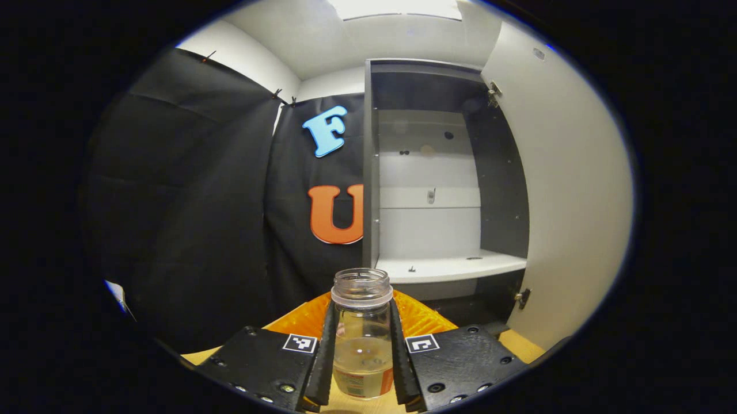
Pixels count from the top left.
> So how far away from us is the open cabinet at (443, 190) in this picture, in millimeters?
539mm, roughly.
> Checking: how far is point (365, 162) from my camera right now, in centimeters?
I'd estimate 31.1cm.
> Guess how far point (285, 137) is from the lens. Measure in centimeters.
Roughly 84.5cm from the viewpoint.
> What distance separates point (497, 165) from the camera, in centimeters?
Approximately 38.9cm.
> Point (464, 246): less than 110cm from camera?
Yes.
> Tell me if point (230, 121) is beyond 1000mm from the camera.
No.
